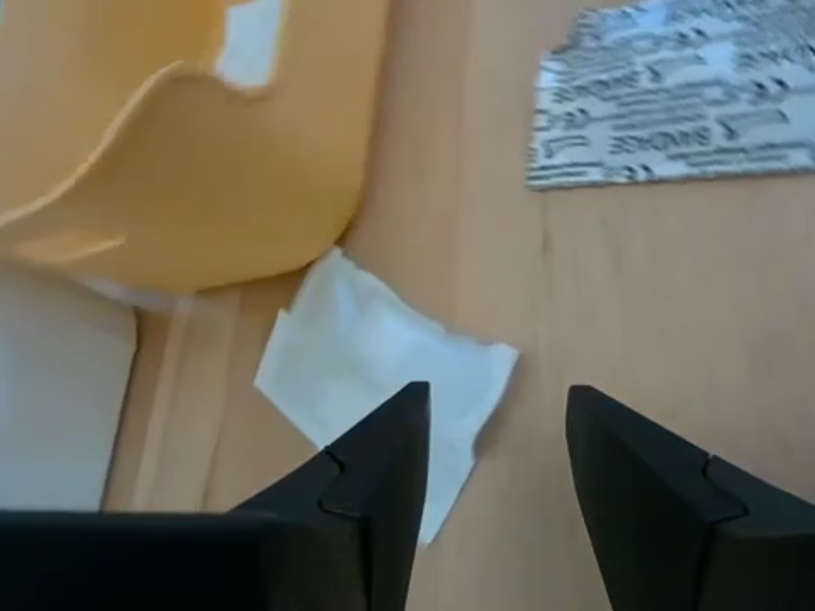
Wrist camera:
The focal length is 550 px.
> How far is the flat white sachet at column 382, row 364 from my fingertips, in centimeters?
6.0cm
